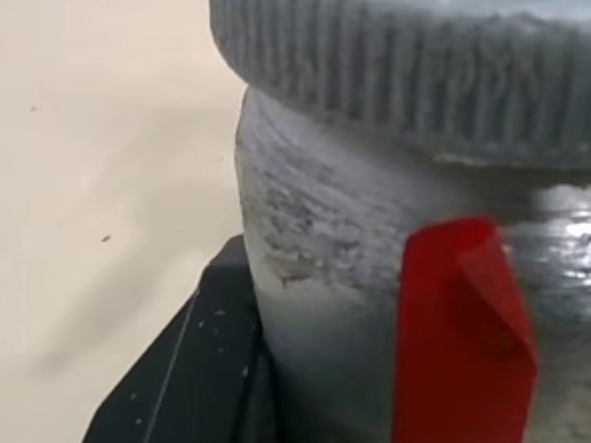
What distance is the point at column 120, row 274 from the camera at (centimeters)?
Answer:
Roughly 38.4cm from the viewpoint.
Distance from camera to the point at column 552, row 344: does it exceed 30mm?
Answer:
Yes
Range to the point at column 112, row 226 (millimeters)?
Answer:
About 419mm from the camera.
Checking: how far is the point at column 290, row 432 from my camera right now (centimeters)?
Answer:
Roughly 7.1cm from the viewpoint.
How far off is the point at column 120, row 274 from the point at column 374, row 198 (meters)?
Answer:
Estimated: 0.340m.
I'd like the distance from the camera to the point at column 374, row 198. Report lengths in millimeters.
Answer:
Estimated at 55mm.
